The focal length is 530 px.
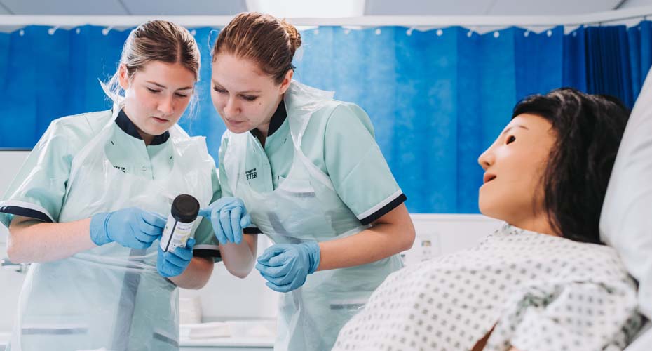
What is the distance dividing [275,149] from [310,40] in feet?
4.20

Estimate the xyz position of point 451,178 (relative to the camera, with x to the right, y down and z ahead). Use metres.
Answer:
(0.58, 0.01, 2.45)

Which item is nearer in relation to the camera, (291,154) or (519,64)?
(291,154)

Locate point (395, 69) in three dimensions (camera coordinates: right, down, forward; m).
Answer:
(0.33, -0.50, 2.51)

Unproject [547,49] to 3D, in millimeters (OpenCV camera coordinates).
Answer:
(1046, -595, 2520)

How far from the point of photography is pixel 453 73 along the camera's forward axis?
2.50 meters

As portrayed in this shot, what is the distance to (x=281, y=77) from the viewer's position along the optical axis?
1308 millimetres

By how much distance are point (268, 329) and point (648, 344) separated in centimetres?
172

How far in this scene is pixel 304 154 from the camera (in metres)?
1.31

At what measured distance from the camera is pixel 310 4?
9.72 feet

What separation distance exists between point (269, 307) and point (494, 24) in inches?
64.1

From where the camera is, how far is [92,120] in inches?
54.2

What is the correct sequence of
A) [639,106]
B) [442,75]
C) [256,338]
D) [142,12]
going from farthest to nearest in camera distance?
[142,12] > [442,75] > [256,338] > [639,106]

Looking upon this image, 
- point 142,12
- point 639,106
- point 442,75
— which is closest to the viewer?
point 639,106

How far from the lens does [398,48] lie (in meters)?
2.52

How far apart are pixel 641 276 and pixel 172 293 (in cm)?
111

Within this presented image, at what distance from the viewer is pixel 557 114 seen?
0.88m

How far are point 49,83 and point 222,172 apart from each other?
1.50 metres

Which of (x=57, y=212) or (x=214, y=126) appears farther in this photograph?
(x=214, y=126)

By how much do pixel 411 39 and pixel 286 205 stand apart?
1.48 meters

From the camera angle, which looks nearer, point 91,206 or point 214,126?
point 91,206

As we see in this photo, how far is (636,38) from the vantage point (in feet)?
8.13

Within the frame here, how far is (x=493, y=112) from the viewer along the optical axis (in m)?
2.48
